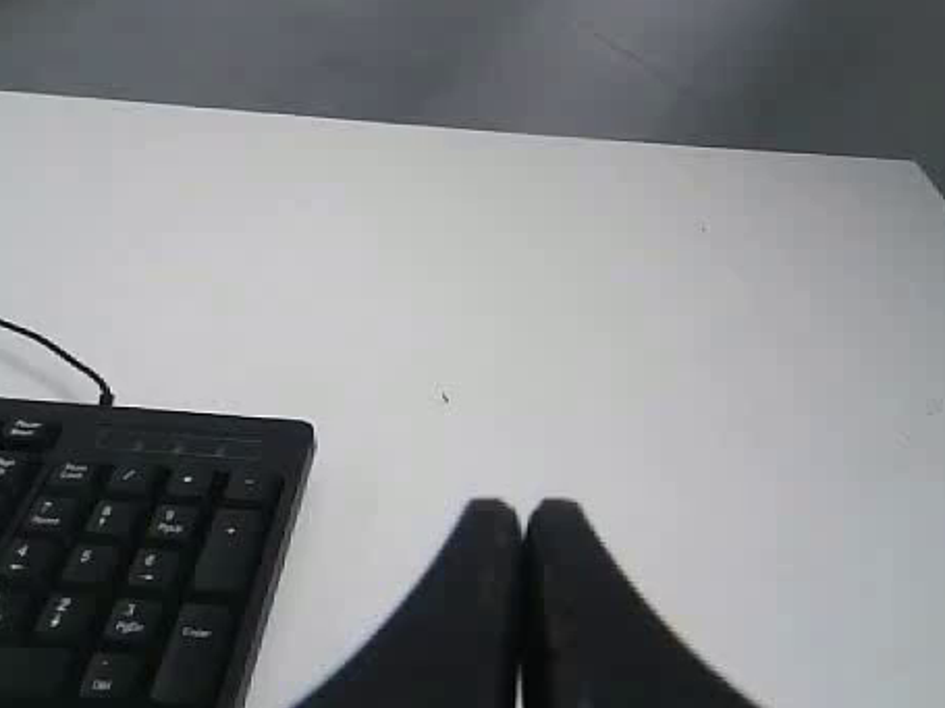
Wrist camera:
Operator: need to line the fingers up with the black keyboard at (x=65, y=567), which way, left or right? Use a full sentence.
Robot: To line up with the black keyboard at (x=65, y=567), the gripper must shift left.
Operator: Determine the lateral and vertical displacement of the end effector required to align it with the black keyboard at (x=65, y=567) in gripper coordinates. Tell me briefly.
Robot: Move 137 millimetres to the left and 104 millimetres down.
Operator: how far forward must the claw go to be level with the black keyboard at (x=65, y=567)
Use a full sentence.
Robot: The forward distance from the fingertips along the gripper's pointing direction to the black keyboard at (x=65, y=567) is 176 millimetres.
